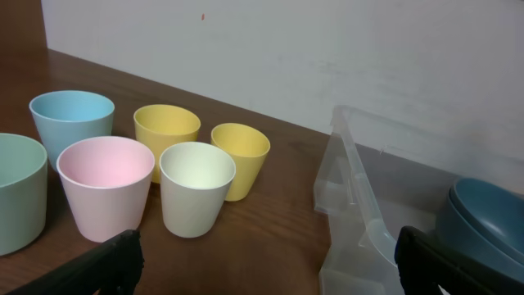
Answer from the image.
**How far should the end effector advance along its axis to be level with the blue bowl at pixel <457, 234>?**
I'd say 17.5 cm.

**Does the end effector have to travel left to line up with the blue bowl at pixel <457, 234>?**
No

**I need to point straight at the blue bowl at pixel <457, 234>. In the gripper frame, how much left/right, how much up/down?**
The gripper should go 24.0 cm to the right and 16.8 cm down.

